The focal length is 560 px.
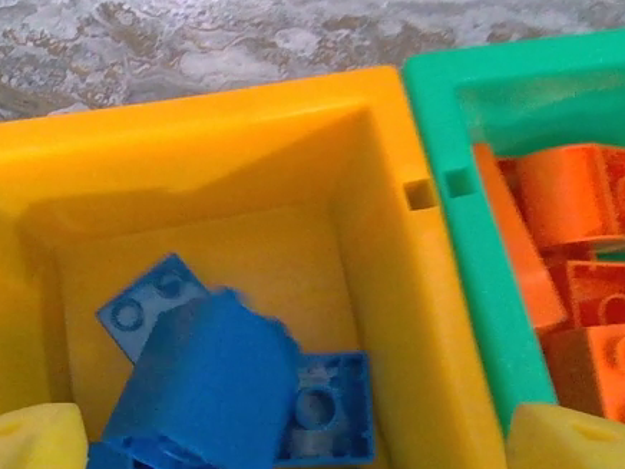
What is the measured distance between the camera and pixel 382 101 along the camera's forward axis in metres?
0.14

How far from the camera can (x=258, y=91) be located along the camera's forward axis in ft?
0.44

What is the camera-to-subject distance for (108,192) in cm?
15.5

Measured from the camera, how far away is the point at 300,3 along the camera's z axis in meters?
0.23

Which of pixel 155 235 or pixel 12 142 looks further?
pixel 155 235

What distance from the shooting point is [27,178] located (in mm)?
134

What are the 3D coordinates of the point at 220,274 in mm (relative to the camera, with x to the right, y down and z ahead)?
(-32, 14, 196)

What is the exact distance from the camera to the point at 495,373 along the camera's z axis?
124mm

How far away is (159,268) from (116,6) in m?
0.12

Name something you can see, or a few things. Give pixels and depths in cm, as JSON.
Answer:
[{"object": "yellow-orange bin", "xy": [383, 238], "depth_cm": 14.7}, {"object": "green bin", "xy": [483, 256], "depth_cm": 12.9}, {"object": "blue brick", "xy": [207, 385], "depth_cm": 14.2}]

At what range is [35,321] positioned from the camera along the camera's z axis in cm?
16.0

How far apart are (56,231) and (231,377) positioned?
0.08 m

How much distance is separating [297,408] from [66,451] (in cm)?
9.1

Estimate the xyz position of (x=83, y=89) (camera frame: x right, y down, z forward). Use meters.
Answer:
(-0.089, -0.056, 0.212)

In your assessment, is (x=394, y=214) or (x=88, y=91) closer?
(x=394, y=214)

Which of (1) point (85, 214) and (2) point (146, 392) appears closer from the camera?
(2) point (146, 392)

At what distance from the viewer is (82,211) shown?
0.16m

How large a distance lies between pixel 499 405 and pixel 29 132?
12.1 cm
